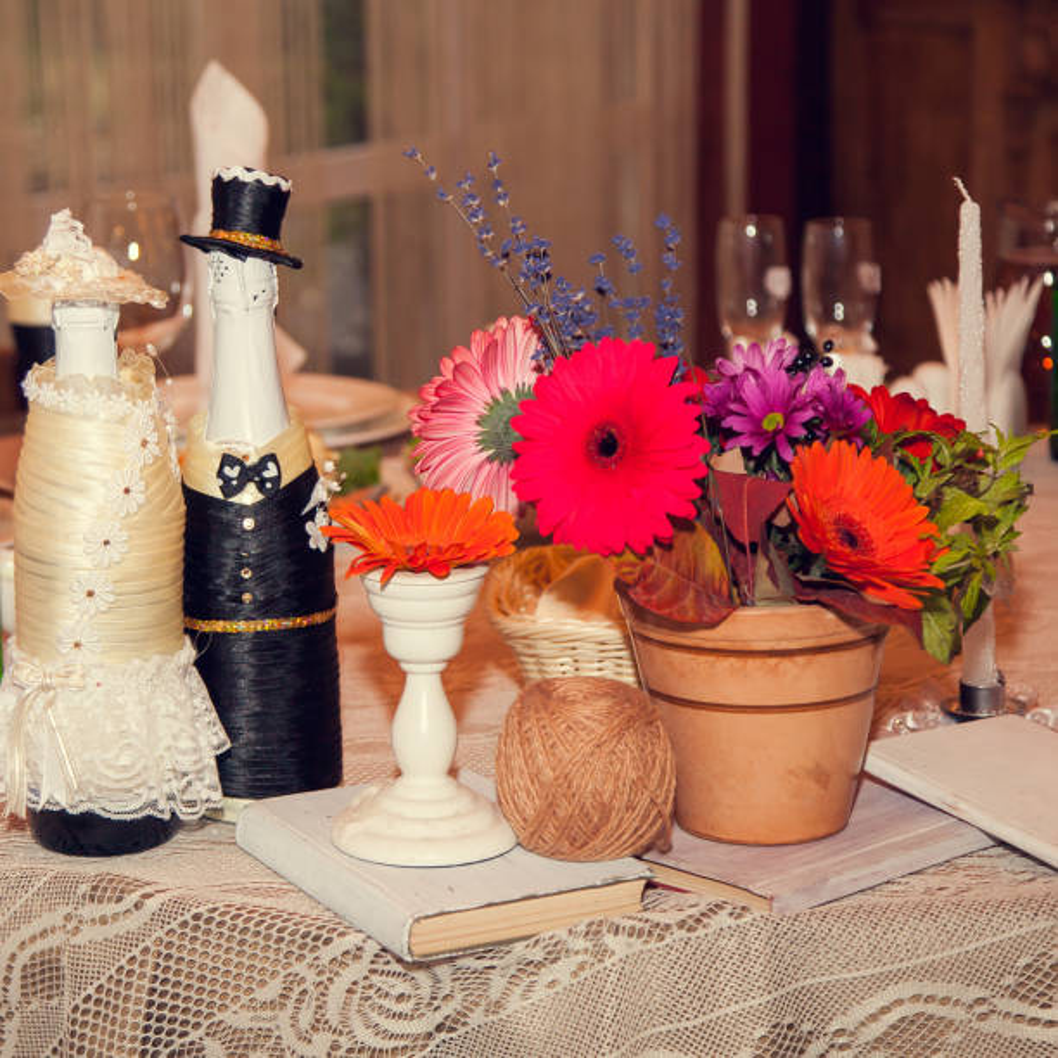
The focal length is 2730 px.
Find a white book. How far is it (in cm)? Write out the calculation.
Pixel: (433, 892)
Edges: (239, 844), (637, 910)
Size in the image = sqrt((637 - 239)**2 + (910 - 844)**2) = 403 px
Physical size ~ 19.2 cm
Depth = focal length * physical size / size in the image = 2730 * 19.2 / 403 = 130.1 cm
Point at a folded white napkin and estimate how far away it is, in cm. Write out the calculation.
Pixel: (215, 151)
Edges: (208, 389), (215, 61)
Size in the image = sqrt((215 - 208)**2 + (389 - 61)**2) = 328 px
Physical size ~ 25.7 cm
Depth = focal length * physical size / size in the image = 2730 * 25.7 / 328 = 213.9 cm
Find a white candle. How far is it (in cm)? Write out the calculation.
Pixel: (974, 410)
Edges: (956, 178), (981, 683)
Size in the image = sqrt((981 - 956)**2 + (683 - 178)**2) = 506 px
Physical size ~ 28.3 cm
Depth = focal length * physical size / size in the image = 2730 * 28.3 / 506 = 152.7 cm
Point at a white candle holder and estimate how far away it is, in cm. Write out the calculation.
Pixel: (422, 735)
Edges: (422, 573), (422, 863)
Size in the image = 863 - 573 = 290 px
Physical size ~ 14.2 cm
Depth = focal length * physical size / size in the image = 2730 * 14.2 / 290 = 133.7 cm
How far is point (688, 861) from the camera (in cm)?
134.4
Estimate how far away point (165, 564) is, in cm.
137.3
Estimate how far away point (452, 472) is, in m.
1.41
